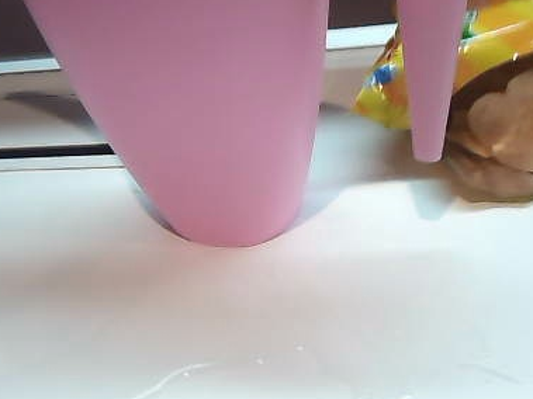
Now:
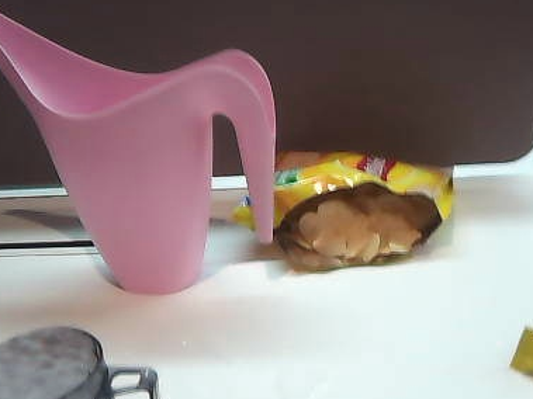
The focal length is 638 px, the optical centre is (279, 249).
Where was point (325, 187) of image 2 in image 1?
[528, 45]
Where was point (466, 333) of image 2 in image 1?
out of view
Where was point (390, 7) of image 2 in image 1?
out of view
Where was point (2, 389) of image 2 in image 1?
out of view
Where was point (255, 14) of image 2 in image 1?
out of view
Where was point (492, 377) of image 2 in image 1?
out of view
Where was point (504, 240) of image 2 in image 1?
out of view
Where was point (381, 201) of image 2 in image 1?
out of view
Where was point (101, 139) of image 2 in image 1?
out of view
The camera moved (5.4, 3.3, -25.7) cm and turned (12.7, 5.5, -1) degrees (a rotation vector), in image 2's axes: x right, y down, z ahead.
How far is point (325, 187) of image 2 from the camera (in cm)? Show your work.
Same point in image 1: (528, 45)
Lens distortion: small
Without the rotation = (528, 45) rotated by (-12.7, -5.5, 1) degrees = (453, 200)
Parallax in x = 453 - 325 = 128 px
Pixels from centre = 453 - 279 = 174 px
Depth = (focal length * move right - pixels from centre * move ahead) / parallax = (638 * 5.4 - 174 * (-25.7)) / 128 = (3445.2 - (-4471.8)) / 128 = 7917 / 128 = 61.9 cm
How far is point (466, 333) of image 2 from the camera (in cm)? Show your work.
Same point in image 1: out of view, so can't triangulate
Depth: about 51.2 cm
